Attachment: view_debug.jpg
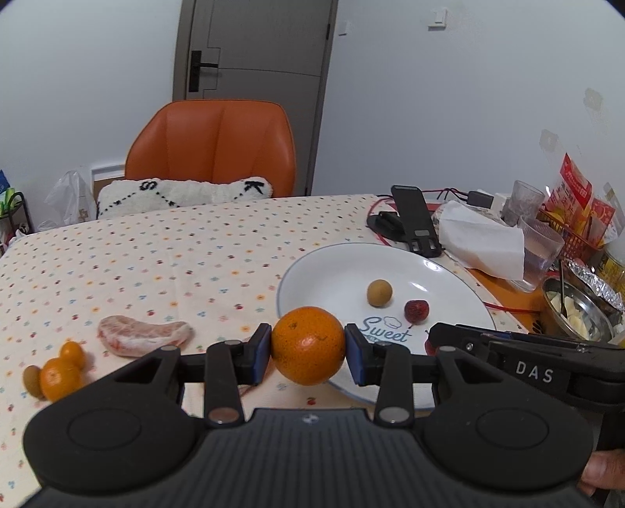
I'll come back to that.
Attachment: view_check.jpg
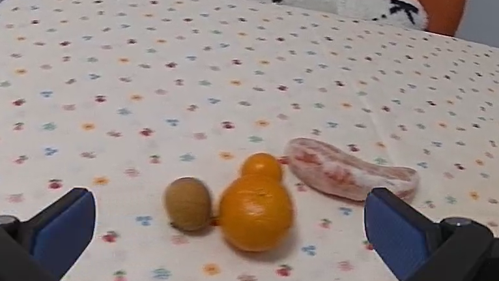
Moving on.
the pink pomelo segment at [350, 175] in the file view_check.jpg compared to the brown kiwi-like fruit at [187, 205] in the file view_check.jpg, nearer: brown kiwi-like fruit
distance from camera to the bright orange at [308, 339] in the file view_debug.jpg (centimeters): 13
